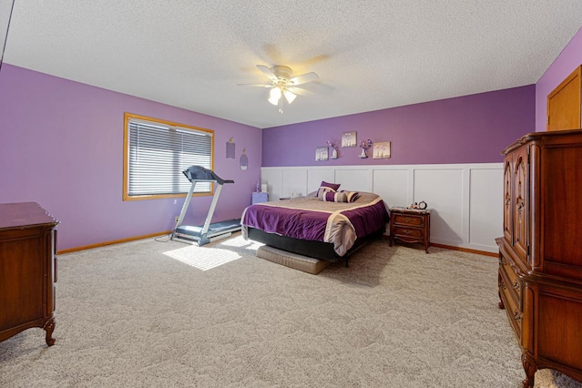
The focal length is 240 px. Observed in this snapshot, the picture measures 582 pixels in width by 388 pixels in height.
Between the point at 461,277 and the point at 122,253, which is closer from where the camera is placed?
the point at 461,277

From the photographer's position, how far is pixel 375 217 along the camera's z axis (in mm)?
3783

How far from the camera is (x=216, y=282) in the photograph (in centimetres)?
261

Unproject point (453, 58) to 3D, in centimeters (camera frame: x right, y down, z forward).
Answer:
(185, -154, 271)

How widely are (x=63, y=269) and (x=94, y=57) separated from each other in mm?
2542

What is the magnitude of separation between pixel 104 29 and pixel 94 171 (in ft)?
7.46

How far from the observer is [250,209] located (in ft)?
12.0

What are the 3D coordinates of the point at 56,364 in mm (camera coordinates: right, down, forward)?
(-1431, 1039, 1454)

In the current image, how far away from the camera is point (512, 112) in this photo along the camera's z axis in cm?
354

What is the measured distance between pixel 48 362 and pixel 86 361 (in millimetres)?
219

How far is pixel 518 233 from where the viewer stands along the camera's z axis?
61.1 inches

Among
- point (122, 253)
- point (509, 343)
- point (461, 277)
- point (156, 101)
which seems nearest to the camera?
point (509, 343)

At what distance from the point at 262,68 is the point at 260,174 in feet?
13.2

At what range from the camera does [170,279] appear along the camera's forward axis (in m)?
2.69

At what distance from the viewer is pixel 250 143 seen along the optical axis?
6253mm

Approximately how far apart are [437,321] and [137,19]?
3.65 m

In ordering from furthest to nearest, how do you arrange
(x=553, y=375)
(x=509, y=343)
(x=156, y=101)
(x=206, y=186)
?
1. (x=206, y=186)
2. (x=156, y=101)
3. (x=509, y=343)
4. (x=553, y=375)

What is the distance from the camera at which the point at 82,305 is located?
6.93 ft

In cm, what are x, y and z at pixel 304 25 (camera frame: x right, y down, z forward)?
(12, -152, 214)

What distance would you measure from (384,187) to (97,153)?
195 inches

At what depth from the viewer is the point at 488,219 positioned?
3688mm

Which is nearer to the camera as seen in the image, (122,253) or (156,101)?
(122,253)

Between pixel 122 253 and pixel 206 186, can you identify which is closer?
pixel 122 253
